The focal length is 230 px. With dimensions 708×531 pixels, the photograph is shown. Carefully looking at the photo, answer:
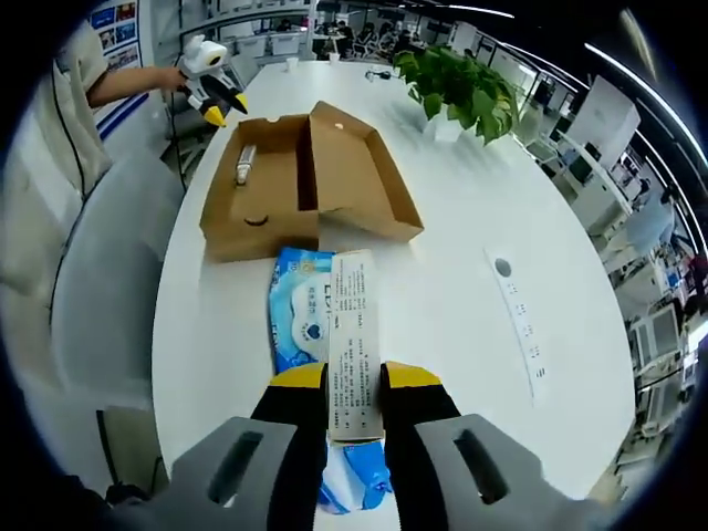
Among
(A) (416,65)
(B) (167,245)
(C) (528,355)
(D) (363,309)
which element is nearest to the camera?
(D) (363,309)

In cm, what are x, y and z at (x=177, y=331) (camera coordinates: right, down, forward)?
(-25.0, 9.9, 24.8)

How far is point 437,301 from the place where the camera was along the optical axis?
1.064 ft

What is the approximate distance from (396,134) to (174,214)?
0.586 m

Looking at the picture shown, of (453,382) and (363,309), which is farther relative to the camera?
(453,382)

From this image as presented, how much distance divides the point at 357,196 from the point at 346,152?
12.7 cm

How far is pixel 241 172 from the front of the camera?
38.3 cm

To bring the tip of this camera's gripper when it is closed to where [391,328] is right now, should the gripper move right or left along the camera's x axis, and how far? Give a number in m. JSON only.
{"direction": "right", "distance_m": 0.036}

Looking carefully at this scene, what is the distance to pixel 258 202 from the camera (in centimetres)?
37.7

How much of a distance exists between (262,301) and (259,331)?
0.136ft

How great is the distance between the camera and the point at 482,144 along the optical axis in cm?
65.8

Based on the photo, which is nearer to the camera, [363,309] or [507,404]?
[363,309]

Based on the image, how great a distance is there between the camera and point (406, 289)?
0.329 metres

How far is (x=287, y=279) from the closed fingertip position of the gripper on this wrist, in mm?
170

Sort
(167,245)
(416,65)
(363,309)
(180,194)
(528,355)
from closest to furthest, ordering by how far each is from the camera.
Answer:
1. (363,309)
2. (528,355)
3. (167,245)
4. (180,194)
5. (416,65)

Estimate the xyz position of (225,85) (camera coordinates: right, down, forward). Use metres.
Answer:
(-0.252, -0.340, 0.302)

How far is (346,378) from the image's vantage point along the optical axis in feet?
0.347

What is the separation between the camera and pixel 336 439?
8.6 cm

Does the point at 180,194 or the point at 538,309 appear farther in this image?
the point at 180,194

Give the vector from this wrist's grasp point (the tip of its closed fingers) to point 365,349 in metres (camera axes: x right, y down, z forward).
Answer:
(-0.006, -0.011, -0.014)

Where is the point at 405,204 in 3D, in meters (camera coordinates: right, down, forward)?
(0.082, -0.093, 0.367)

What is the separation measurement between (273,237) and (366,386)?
232mm

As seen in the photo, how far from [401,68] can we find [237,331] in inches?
28.68

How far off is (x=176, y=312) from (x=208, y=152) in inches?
16.46

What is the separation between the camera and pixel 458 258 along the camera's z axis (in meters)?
0.371

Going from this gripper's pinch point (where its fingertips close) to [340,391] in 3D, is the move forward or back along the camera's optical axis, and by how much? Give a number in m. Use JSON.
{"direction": "back", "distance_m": 0.025}

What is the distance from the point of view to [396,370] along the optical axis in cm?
9.9
